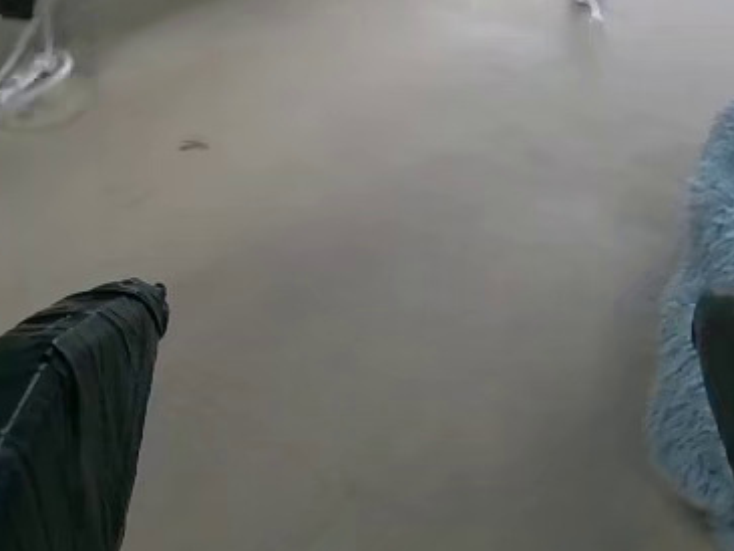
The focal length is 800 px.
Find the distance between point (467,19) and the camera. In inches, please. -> 10.9 in.
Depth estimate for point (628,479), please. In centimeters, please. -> 15.3 cm.
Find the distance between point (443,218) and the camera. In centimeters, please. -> 20.6 cm.
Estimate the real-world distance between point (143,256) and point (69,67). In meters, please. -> 0.090 m.
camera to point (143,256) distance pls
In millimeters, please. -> 196 mm.
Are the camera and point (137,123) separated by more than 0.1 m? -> Yes.
